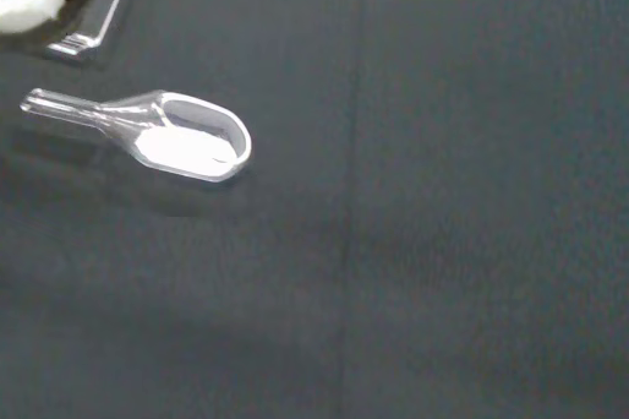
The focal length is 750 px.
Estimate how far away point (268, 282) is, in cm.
33.3
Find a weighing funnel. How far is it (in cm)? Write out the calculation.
Pixel: (158, 134)
Edges: (26, 96), (251, 152)
Apparent span = √((251 - 26)² + (152 - 96)²) = 232 px
Physical span ≈ 11.2 cm
Distance from the camera = focal length · physical span / apparent span = 750 · 11.2 / 232 = 36.2 cm
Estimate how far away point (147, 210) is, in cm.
34.0
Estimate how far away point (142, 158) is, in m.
0.35
